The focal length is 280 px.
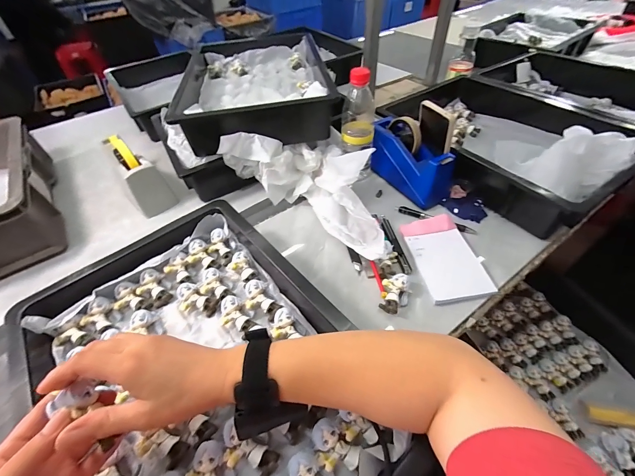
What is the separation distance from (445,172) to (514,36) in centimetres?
87.0

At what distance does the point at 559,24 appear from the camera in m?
1.001

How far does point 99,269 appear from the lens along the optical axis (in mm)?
411

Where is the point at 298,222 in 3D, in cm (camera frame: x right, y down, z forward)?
(-3.6, -2.9, 54.7)

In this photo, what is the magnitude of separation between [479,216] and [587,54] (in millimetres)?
1007

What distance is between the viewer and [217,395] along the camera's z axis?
22.8 centimetres

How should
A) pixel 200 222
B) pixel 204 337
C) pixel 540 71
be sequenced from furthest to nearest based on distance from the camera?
pixel 540 71 > pixel 200 222 > pixel 204 337

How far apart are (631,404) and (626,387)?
3.2cm

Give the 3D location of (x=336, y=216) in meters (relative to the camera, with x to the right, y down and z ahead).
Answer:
(0.034, -0.037, 0.503)

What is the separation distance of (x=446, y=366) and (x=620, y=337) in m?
0.622

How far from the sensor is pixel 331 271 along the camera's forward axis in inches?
18.44

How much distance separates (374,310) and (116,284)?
0.378m

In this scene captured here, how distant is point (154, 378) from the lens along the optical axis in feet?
0.718

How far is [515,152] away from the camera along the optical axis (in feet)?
1.906

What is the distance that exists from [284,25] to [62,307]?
2.312 meters

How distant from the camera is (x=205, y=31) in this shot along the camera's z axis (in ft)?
6.174

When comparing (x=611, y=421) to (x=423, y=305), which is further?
(x=611, y=421)

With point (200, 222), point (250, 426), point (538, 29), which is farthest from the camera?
point (538, 29)

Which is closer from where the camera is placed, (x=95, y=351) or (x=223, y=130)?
(x=95, y=351)

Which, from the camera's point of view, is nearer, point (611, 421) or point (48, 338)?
point (48, 338)

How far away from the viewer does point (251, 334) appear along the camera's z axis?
26.5 cm

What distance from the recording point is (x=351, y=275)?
1.511 feet

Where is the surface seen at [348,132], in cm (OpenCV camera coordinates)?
(6.1, -20.5, 55.4)
